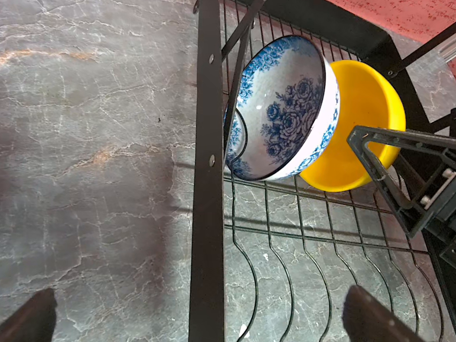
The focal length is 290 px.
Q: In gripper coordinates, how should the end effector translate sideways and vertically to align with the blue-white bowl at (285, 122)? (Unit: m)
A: Move 0.085 meters to the right and 0.026 meters down.
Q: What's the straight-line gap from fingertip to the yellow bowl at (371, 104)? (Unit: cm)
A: About 22.1 centimeters from the yellow bowl at (371, 104).
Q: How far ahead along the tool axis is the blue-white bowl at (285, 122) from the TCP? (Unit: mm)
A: Estimated 195 millimeters.
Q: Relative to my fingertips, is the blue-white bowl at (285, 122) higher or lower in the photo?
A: In the photo, the blue-white bowl at (285, 122) appears higher than the fingertips.
